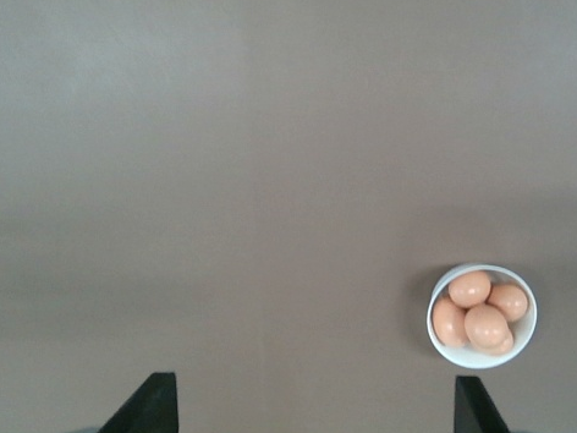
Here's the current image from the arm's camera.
- Which of the image's two halves, left or right, should you print if you want the egg @ x=468, y=290 out of the print?
- left
- From the camera's own point of view, is the egg @ x=468, y=290 toward its right or left?
- right
